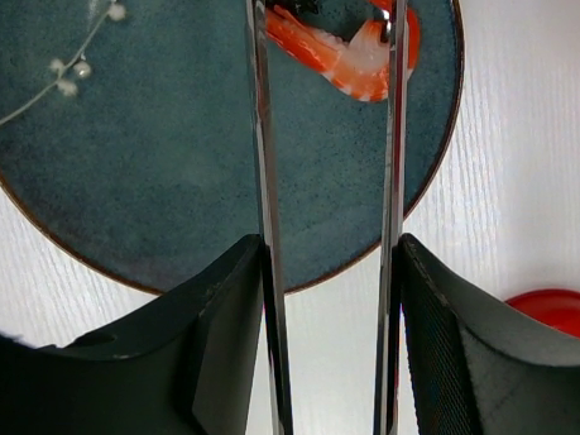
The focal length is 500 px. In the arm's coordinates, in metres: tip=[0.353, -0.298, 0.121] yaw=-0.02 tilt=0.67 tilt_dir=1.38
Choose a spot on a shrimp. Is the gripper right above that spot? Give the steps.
Shrimp: at (356, 65)
Spot straight below the gripper: (305, 182)
Offset right in the picture ≈ 0.022 m
Offset up in the picture ≈ 0.054 m
Picture right, in the arm's axes = (cos(yaw), sin(yaw)) = (cos(-0.02), sin(-0.02)) = (1.000, -0.020)
Picture up, in the arm's axes = (-sin(yaw), cos(yaw)) = (0.020, 1.000)
Move = offset right × picture right + offset up × picture up = 0.022 × (1.000, -0.020) + 0.054 × (0.020, 1.000) = (0.023, 0.054) m
Target = tip + move = (0.353, -0.298) + (0.023, 0.054) = (0.376, -0.244) m
Distance to move = √(0.023² + 0.054²) = 0.059 m
Lined up (within 0.02 m)? 0.059 ≥ 0.02, so no
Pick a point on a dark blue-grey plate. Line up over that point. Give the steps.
Dark blue-grey plate: at (129, 162)
Spot straight below the gripper: (305, 182)
Offset right in the picture ≈ -0.082 m
Offset up in the picture ≈ 0.012 m
Picture right, in the arm's axes = (cos(yaw), sin(yaw)) = (cos(-0.02), sin(-0.02)) = (1.000, -0.020)
Picture up, in the arm's axes = (-sin(yaw), cos(yaw)) = (0.020, 1.000)
Move = offset right × picture right + offset up × picture up = -0.082 × (1.000, -0.020) + 0.012 × (0.020, 1.000) = (-0.082, 0.014) m
Target = tip + move = (0.353, -0.298) + (-0.082, 0.014) = (0.271, -0.284) m
Distance to move = √((-0.082)² + 0.014²) = 0.083 m
Lined up already (within 0.02 m)? 0.083 ≥ 0.02, so no
